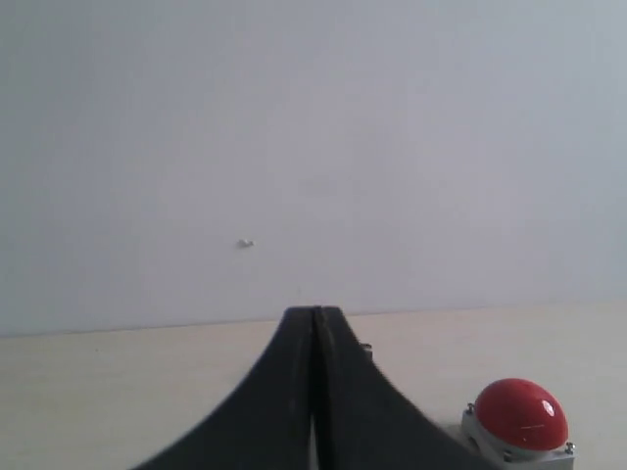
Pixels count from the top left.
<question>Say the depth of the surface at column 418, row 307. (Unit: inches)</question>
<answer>Roughly 31.9 in.</answer>
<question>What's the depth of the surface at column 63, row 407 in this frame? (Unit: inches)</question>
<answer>Roughly 19.9 in.</answer>
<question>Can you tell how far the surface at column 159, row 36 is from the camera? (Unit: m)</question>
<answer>Roughly 0.561 m.</answer>
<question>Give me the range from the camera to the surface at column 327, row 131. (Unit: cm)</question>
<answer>Roughly 66.0 cm.</answer>
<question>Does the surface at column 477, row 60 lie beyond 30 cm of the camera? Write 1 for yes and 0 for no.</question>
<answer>1</answer>
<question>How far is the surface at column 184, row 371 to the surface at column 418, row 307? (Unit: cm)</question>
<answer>Roughly 40.2 cm.</answer>
